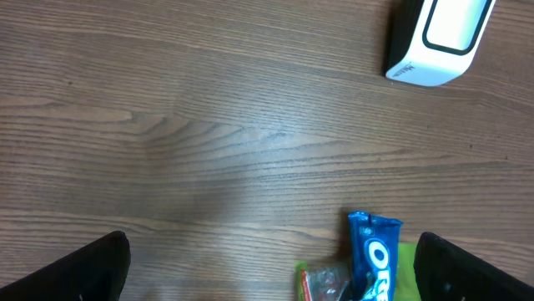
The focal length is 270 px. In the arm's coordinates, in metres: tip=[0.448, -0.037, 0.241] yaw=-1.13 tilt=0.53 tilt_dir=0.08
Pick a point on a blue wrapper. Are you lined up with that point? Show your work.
Blue wrapper: at (375, 230)
Where the gripper would land: (227, 185)
Offset right in the picture ~ 0.180 m
Offset up in the picture ~ -0.054 m
Picture right, in the arm's axes = (cos(yaw), sin(yaw)) = (cos(-1.13), sin(-1.13)) = (0.427, -0.904)
Picture up, in the arm's axes = (-sin(yaw), cos(yaw)) = (0.904, 0.427)
Move = offset right * picture right + offset up * picture up = 0.180 * (0.427, -0.904) + (-0.054) * (0.904, 0.427) = (0.028, -0.186) m
New position = tip + move = (0.448, -0.037) + (0.028, -0.186) = (0.476, -0.223) m
Distance to move = sqrt(0.028**2 + (-0.186)**2) = 0.188 m
Lined up (within 0.02 m)? 0.188 >= 0.02, so no
